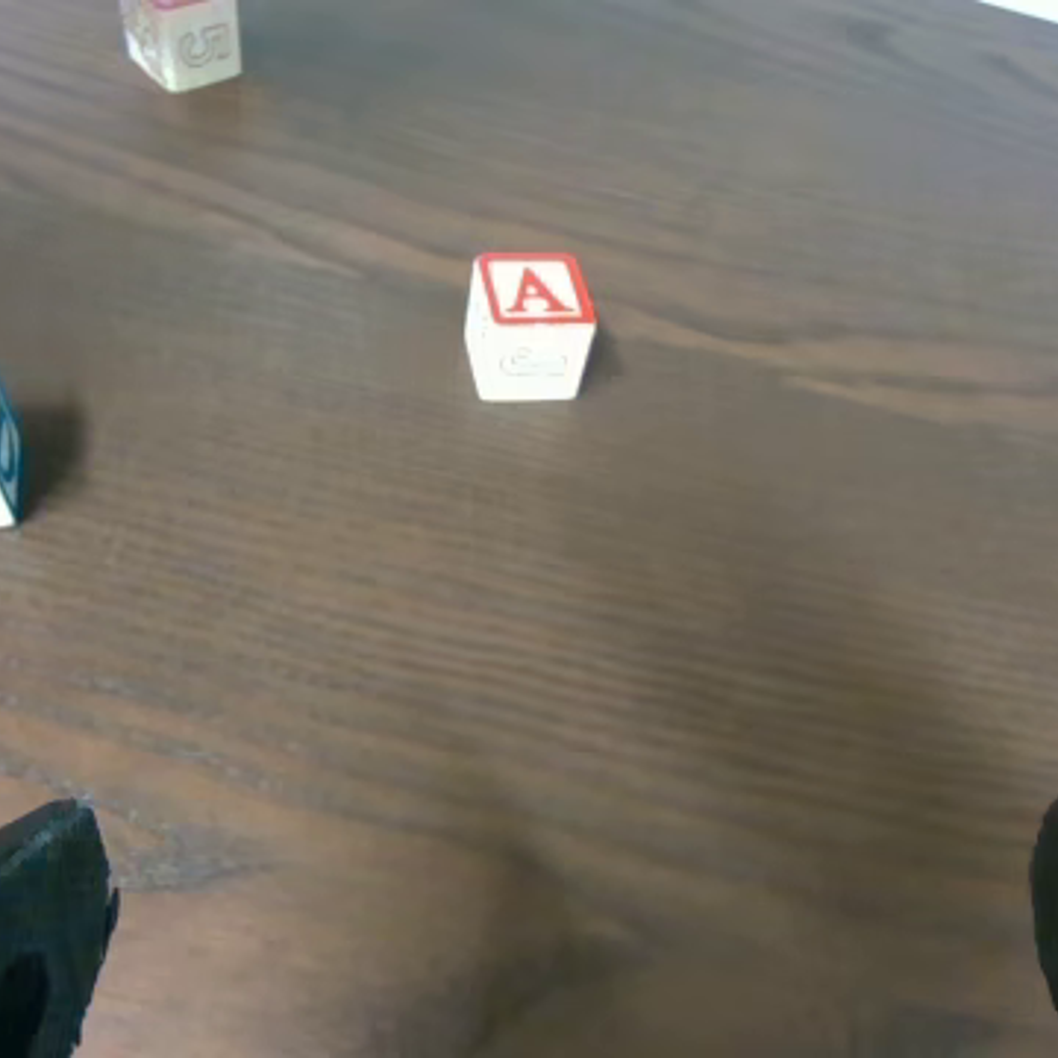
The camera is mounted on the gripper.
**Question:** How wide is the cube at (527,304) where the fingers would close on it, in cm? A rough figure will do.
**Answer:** about 4 centimeters

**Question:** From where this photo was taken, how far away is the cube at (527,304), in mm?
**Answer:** about 259 millimeters

